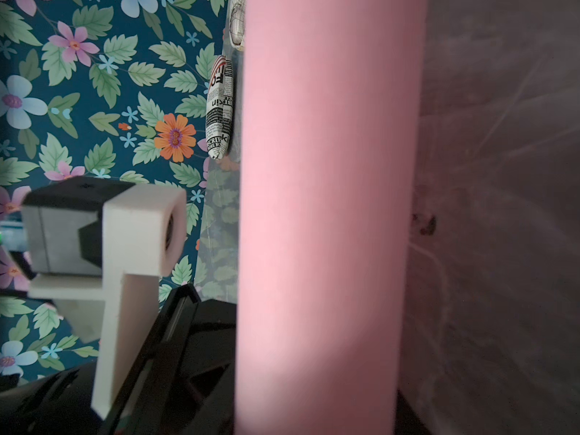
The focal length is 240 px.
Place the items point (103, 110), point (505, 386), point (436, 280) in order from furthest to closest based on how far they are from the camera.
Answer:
point (103, 110), point (436, 280), point (505, 386)

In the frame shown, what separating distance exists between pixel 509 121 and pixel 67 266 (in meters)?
0.17

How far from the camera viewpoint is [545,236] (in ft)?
0.23

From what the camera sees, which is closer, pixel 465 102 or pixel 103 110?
pixel 465 102

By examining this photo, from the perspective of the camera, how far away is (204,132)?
0.63 meters

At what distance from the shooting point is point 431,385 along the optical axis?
97mm

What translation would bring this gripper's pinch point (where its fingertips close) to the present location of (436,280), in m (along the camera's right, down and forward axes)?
(0.056, -0.025, 0.002)

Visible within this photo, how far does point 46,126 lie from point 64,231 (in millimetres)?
593

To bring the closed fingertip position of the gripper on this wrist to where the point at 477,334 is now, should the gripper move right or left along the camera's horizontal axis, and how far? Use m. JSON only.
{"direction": "right", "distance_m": 0.062}

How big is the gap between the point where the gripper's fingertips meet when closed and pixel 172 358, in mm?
64

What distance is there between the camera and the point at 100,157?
54.8cm

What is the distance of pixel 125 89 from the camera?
54.0cm

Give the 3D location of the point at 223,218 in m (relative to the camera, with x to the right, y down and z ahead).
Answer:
(-0.111, 0.001, 0.414)

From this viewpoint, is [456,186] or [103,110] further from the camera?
[103,110]

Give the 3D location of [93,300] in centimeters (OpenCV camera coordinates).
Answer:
(-8.5, 3.3, 10.9)

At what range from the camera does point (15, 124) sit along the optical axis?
477 mm

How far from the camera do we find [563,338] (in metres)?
0.07

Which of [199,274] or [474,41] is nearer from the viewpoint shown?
[474,41]

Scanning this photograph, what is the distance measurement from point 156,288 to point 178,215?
0.04 metres

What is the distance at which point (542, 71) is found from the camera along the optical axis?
0.07 meters

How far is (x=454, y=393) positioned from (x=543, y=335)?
0.123ft

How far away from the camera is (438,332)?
0.315 feet

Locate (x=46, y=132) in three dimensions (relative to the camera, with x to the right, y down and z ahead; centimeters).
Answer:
(-48.4, -15.9, 50.0)

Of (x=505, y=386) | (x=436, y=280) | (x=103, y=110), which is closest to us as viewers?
(x=505, y=386)

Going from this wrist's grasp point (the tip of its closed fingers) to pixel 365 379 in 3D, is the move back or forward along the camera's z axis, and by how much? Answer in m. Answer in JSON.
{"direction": "back", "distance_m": 0.037}

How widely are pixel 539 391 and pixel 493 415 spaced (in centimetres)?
1.7

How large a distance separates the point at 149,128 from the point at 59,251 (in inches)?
22.70
